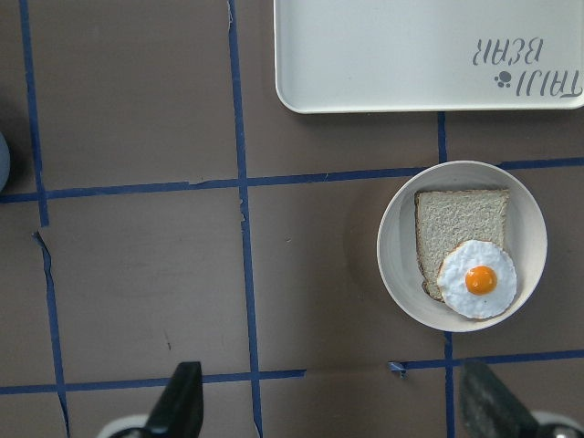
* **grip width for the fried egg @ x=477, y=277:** 94 mm
